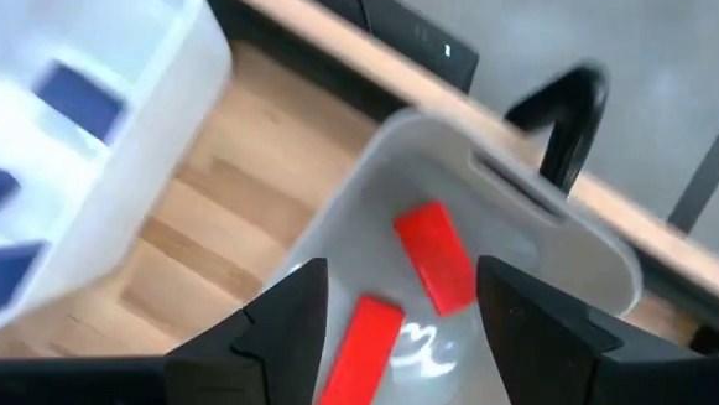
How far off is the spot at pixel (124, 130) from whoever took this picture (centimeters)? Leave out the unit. 18.0
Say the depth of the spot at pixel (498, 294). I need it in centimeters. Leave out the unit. 8.9
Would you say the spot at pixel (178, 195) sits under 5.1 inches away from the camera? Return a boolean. False
